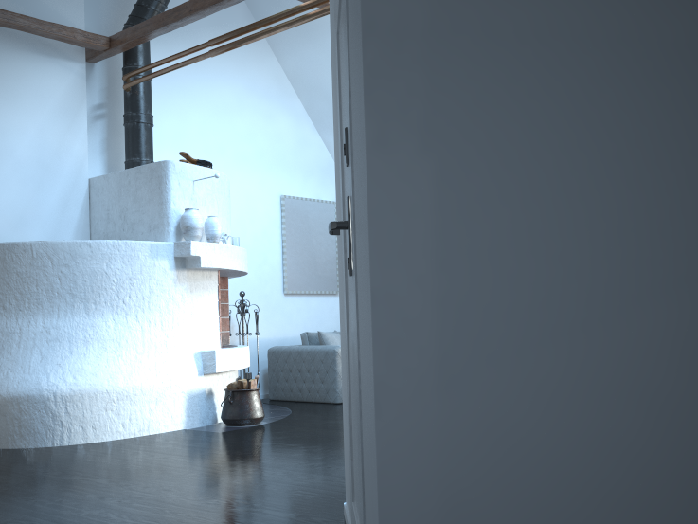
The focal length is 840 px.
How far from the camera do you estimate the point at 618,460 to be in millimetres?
1249

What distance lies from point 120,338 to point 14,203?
173 centimetres

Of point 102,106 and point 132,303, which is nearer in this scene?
point 132,303

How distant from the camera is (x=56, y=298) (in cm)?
671

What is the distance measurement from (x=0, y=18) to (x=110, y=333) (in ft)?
9.39

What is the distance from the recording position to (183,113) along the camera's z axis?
9.17 meters

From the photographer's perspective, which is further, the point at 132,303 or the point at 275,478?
the point at 132,303

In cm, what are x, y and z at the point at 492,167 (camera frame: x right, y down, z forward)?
(24, -16, 141)

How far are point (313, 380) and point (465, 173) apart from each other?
769 centimetres

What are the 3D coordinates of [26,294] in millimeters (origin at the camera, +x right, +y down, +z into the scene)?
(-2582, 258, 6703)

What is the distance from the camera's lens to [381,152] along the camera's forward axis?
5.17 ft

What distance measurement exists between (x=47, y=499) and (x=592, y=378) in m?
3.69

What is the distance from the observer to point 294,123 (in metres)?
10.4

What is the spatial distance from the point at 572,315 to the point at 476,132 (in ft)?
1.16

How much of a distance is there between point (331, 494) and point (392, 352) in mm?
2809

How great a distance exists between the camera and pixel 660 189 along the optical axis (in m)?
1.22

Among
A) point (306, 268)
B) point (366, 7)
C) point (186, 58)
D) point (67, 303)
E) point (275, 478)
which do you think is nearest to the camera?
point (366, 7)

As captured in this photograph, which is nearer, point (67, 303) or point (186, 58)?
point (67, 303)

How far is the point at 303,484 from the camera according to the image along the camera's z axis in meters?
4.44

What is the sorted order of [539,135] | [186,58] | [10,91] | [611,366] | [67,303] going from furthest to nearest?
[186,58] → [10,91] → [67,303] → [539,135] → [611,366]

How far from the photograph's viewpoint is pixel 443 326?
1468 millimetres

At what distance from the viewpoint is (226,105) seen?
9638mm

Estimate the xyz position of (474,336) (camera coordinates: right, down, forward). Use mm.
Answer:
(213, 128, 1427)
